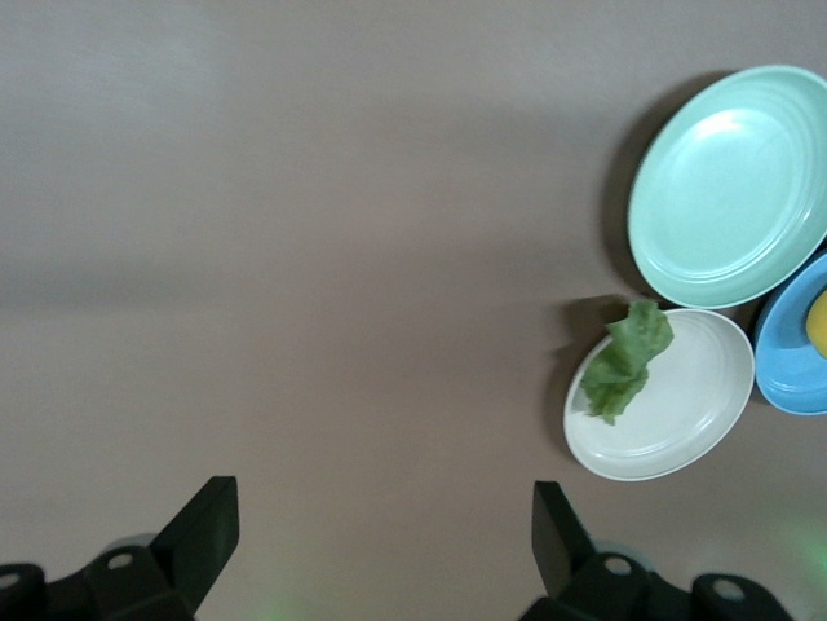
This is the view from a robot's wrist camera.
Q: If this image were split down the middle into two tiles, which tile would hold the green lettuce, left or right?
A: Right
Q: If this image were projected onto a see-through screen, is the green lettuce on the right or left for viewers behind the screen?
A: Left
